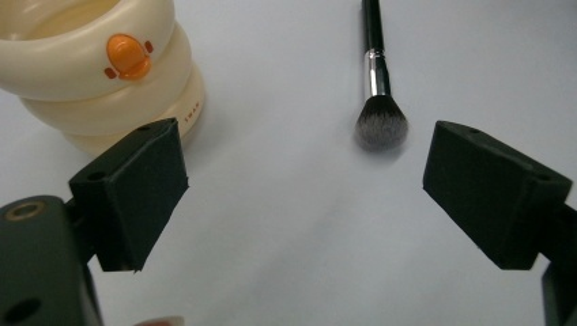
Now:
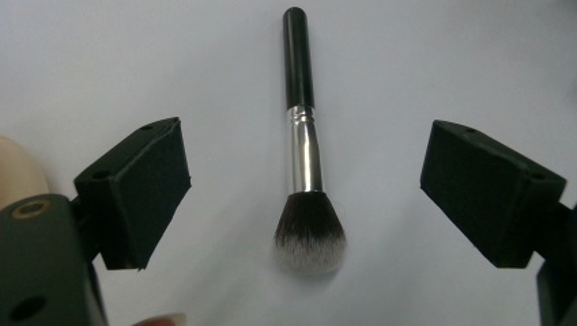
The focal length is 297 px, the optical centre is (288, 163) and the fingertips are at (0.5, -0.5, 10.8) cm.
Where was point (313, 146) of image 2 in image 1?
[384, 71]
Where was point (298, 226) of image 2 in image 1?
[376, 109]
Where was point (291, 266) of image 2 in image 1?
[370, 135]
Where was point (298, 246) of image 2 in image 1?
[377, 119]
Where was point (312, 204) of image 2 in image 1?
[385, 100]
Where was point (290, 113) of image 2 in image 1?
[367, 54]
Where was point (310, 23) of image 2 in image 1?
[382, 5]
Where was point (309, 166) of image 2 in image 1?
[381, 81]
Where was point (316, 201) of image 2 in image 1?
[387, 100]
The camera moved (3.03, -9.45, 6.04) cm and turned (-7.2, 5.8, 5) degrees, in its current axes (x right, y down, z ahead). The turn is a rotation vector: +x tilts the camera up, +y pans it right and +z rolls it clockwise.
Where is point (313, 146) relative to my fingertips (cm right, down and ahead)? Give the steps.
Same point in image 1: (384, 71)
Lens distortion: small
Without the rotation = (384, 71) rotated by (7.2, -5.8, -5) degrees = (346, 24)
Shift in y = 24 - 146 = -122 px
Pixels from centre = 24 - 163 = -139 px
Depth = (focal length · move down - pixels from centre · move ahead) / shift = (297 · (-9.45) - (-139) · 6.04) / (-122) = (-2806.65 - (-839.56)) / (-122) = -1967.09 / (-122) = 16.1 cm
Right of the camera = (x - centre x) · depth / focal length = (313 - 288) · 16.1 / 297 = 1.4 cm
Down from the camera = (y - centre y) · depth / focal length = (146 - 163) · 16.1 / 297 = -0.9 cm
Offset = (right, down, depth) - fingertips = (1.4, -0.9, 16.1) - (0.5, -0.5, 10.8) = (0.9, -0.4, 5.3) cm
Would closing now pinch that exact spot? no
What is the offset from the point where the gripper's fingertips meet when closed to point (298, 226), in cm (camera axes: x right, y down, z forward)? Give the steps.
Same point in image 1: (376, 109)
Lens distortion: small
Without the rotation = (376, 109) rotated by (7.2, -5.8, -5) degrees = (340, 65)
Shift in y = 65 - 226 = -161 px
Pixels from centre = 65 - 163 = -98 px
Depth = (focal length · move down - pixels from centre · move ahead) / shift = (297 · (-9.45) - (-98) · 6.04) / (-161) = (-2806.65 - (-591.92)) / (-161) = -2214.73 / (-161) = 13.8 cm
Right of the camera = (x - centre x) · depth / focal length = (298 - 288) · 13.8 / 297 = 0.5 cm
Down from the camera = (y - centre y) · depth / focal length = (226 - 163) · 13.8 / 297 = 2.9 cm
Offset = (right, down, depth) - fingertips = (0.5, 2.9, 13.8) - (0.5, -0.5, 10.8) = (0.0, 3.4, 3.0) cm
Would closing now pinch that exact spot? no
